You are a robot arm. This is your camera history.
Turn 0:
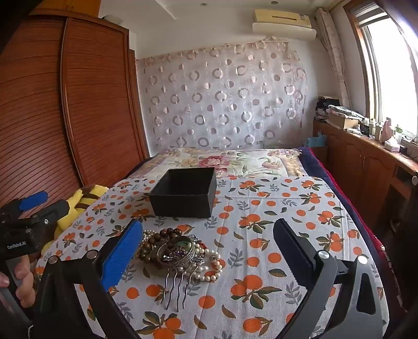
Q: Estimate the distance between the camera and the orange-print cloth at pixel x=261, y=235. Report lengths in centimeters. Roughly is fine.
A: approx. 26 cm
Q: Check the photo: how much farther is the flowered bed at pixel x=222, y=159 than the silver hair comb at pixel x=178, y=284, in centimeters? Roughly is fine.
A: approx. 113 cm
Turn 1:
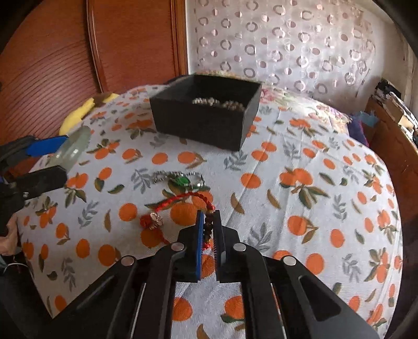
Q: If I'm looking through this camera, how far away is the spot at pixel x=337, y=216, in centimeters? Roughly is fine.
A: approx. 13 cm
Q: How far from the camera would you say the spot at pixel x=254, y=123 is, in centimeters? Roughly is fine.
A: approx. 24 cm
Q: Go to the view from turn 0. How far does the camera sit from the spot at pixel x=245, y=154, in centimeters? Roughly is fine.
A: approx. 137 cm
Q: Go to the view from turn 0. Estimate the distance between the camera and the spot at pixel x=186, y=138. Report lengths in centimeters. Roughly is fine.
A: approx. 229 cm
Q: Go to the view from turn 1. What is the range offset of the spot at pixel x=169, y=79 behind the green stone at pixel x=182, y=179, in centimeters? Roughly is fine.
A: approx. 97 cm
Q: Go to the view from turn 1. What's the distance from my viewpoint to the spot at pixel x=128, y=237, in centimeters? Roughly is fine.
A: approx. 13 cm
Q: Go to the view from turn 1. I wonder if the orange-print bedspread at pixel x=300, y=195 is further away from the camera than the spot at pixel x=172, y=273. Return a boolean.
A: true
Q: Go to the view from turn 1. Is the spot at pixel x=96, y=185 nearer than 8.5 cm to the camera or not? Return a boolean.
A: false
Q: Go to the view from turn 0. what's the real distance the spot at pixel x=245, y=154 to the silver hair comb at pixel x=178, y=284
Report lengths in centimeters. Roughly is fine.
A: approx. 128 cm
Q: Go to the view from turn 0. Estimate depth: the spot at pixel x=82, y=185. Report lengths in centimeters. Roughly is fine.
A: approx. 79 cm
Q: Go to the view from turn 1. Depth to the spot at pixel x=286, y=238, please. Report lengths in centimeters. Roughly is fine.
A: approx. 12 cm
